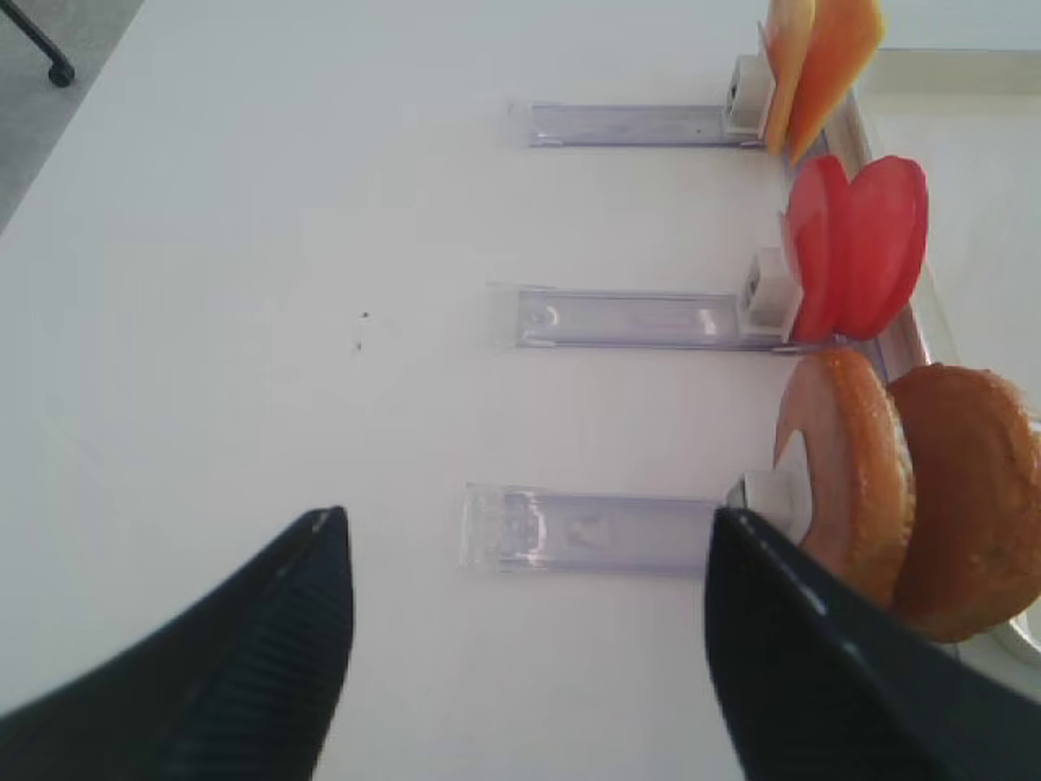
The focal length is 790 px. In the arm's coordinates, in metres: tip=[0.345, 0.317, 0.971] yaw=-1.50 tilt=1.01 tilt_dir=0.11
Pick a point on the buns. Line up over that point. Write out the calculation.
Buns: pixel (903, 490)
Going straight down, the gripper lands at: (561, 771)
Gap right in the image ~ 0.104 m
Gap up in the image ~ 0.057 m
Image right, in the arm's axes = (cos(yaw), sin(yaw)) = (cos(-1.50), sin(-1.50)) = (0.071, -0.997)
Image up, in the arm's axes = (-sin(yaw), cos(yaw)) = (0.997, 0.071)
Move = gap right * image right + gap up * image up = 0.104 * (0.071, -0.997) + 0.057 * (0.997, 0.071) = (0.064, -0.100) m
Target = tip + move = (0.345, 0.317) + (0.064, -0.100) = (0.409, 0.217) m
Distance to move = sqrt(0.064**2 + (-0.100)**2) = 0.119 m
Lined up already (within 0.02 m)? 0.119 >= 0.02, so no
